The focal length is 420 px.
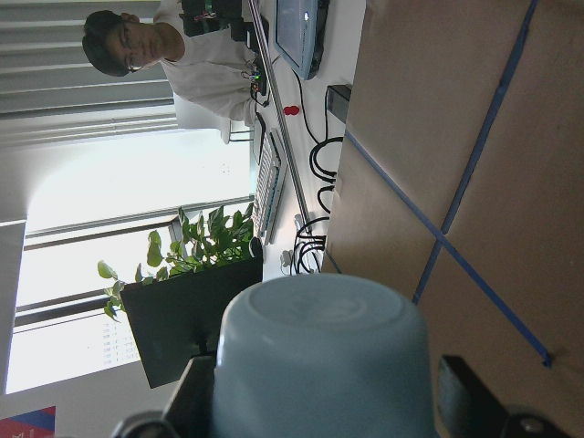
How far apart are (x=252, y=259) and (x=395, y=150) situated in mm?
545

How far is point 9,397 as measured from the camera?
2374mm

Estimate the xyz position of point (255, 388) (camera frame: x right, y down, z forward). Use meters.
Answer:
(-0.012, 0.053, 0.132)

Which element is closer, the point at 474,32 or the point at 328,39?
the point at 474,32

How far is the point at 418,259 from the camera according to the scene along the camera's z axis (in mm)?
507

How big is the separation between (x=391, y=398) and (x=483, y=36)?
33.8 cm

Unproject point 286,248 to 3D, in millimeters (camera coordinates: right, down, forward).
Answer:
(-21, 89, 1273)

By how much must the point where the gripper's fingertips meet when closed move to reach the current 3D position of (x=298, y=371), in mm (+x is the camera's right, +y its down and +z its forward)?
(-10, -12, -34)

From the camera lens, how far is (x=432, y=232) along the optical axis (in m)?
0.473

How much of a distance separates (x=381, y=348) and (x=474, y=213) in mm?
317

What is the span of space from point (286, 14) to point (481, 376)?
767 millimetres

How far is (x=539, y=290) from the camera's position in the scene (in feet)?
1.158

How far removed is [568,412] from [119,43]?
1.428 meters

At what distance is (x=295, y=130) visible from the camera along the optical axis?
101.9cm

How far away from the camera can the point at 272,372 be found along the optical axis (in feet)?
0.424

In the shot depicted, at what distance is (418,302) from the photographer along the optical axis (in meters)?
0.524

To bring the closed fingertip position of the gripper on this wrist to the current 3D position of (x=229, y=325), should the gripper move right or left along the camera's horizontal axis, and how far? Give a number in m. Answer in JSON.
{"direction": "left", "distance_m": 0.034}

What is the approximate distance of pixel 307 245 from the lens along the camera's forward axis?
888 mm

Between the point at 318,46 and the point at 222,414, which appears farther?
the point at 318,46

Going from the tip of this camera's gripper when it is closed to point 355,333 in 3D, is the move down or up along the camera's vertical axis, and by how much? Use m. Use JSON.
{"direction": "up", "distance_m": 0.022}

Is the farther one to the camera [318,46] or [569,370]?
[318,46]

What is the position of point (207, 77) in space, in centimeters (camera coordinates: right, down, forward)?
(-31.1, -51.2, 153.0)

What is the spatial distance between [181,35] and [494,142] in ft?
4.356

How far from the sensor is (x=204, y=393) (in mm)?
131

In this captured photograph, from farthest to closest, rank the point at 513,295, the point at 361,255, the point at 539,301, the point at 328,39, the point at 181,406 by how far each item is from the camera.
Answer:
the point at 328,39 → the point at 361,255 → the point at 513,295 → the point at 539,301 → the point at 181,406

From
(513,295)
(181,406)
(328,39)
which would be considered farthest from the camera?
(328,39)

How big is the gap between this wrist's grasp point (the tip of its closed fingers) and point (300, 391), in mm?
36
